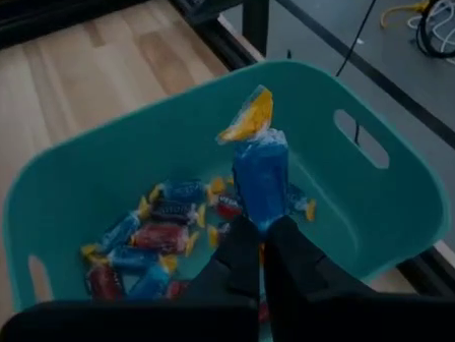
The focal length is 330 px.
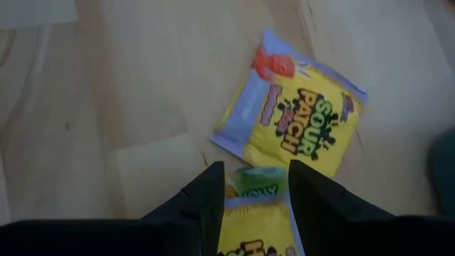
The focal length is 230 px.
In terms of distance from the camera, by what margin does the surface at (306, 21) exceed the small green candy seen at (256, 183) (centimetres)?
Just about 3.2 centimeters.
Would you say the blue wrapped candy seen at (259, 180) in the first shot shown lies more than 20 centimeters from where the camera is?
no
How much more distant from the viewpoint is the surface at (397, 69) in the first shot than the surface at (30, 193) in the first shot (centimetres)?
Roughly 136.5 centimeters.
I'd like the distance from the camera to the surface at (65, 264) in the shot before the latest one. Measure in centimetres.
Roughly 19.3 centimeters from the viewpoint.
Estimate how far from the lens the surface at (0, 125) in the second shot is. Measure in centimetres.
That's 11.5 centimeters.
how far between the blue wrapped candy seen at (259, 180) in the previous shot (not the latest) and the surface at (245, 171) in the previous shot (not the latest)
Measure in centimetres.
Close to 0.5 centimeters.
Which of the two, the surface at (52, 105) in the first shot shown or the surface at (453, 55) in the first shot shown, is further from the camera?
The surface at (453, 55) in the first shot shown is deeper.
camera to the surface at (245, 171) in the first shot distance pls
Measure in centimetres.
That's 9.6 centimeters.
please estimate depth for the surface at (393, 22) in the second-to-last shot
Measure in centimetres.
It's 174.4 centimeters away.
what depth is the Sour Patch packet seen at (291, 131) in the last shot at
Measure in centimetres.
13.4 centimeters from the camera.
